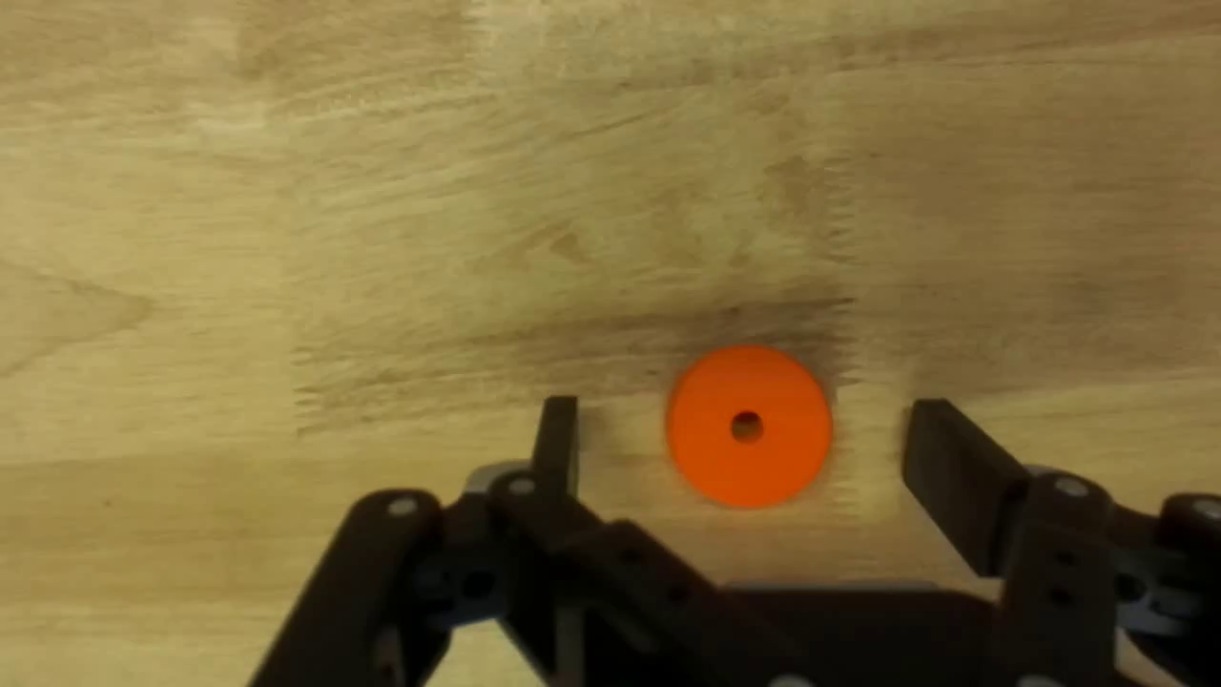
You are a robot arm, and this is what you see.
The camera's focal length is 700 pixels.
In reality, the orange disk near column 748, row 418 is 3.7 centimetres wide.
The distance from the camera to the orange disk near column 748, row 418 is 16.2 centimetres.
